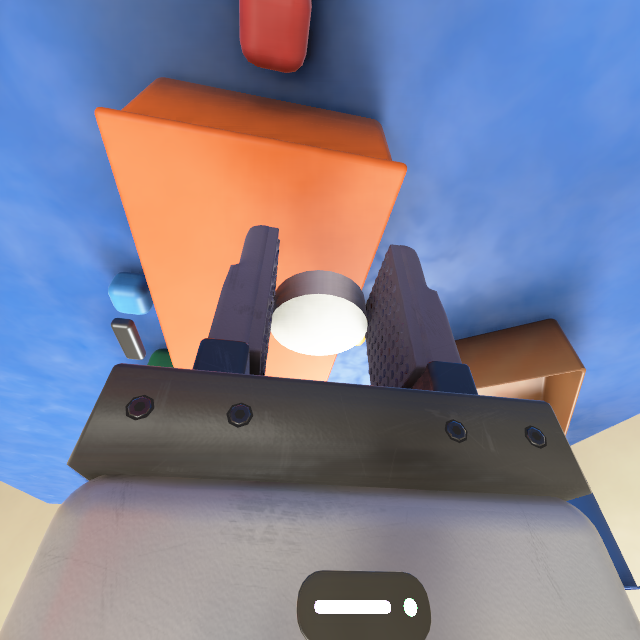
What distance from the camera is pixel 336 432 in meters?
0.06

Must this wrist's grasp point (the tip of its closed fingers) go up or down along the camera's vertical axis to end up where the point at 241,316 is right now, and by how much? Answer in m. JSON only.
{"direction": "down", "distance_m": 0.017}

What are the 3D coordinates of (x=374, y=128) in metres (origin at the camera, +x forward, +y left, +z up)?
(0.164, -0.027, 0.095)

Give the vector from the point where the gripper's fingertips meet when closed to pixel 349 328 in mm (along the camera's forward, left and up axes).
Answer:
(4, -9, -21)

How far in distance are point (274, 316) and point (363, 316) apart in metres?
0.04

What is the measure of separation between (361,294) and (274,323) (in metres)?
0.04

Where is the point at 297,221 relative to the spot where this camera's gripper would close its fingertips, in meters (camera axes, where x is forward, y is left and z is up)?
(0.027, 0.013, 0.029)

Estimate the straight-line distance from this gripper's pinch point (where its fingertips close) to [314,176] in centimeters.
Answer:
4.5

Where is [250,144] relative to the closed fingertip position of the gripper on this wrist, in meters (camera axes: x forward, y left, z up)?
(0.000, 0.030, 0.052)

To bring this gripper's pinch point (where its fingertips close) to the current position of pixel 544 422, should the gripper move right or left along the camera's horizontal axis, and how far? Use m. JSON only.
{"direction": "right", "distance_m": 0.046}

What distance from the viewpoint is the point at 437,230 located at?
229 mm

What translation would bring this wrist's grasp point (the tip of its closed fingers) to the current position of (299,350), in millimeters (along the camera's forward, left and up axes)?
(17, 12, -32)

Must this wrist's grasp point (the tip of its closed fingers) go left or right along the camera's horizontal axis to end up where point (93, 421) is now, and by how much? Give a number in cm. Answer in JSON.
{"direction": "left", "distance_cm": 4.2}

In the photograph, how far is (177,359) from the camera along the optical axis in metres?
0.25

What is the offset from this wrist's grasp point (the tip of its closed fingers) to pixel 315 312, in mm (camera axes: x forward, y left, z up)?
(-4, 4, -15)

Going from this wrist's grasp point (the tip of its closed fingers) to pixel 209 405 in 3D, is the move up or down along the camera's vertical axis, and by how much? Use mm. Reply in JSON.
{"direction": "down", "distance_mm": 34}

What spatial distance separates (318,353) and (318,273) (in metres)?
0.04

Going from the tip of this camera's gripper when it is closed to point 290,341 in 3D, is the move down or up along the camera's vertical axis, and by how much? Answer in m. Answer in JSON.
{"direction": "down", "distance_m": 0.027}

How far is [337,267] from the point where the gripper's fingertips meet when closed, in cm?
5.0

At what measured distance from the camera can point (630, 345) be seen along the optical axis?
1.084ft
